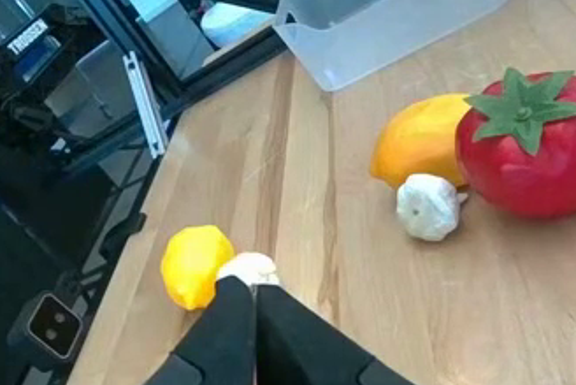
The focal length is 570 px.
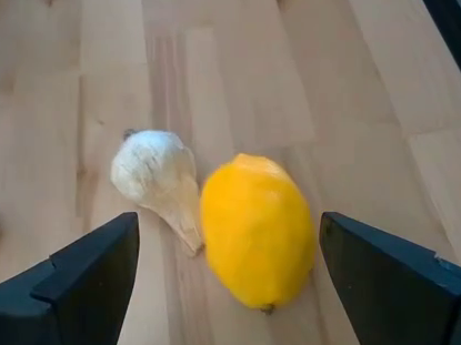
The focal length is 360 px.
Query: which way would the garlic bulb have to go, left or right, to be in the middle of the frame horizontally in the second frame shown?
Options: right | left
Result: right
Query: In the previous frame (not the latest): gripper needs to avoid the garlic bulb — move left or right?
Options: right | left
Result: left
